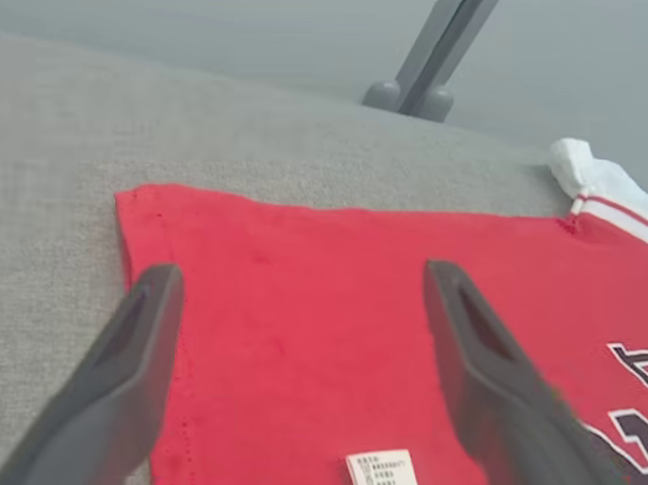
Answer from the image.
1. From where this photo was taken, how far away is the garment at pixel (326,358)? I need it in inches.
9.3 inches
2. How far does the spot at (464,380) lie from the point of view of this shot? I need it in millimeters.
85 millimeters
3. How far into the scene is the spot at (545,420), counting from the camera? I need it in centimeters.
7.6 centimeters
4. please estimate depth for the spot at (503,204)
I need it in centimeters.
36.5 centimeters
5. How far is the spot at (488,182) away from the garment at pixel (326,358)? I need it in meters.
0.190 meters
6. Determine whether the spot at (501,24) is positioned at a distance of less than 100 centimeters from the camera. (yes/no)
yes
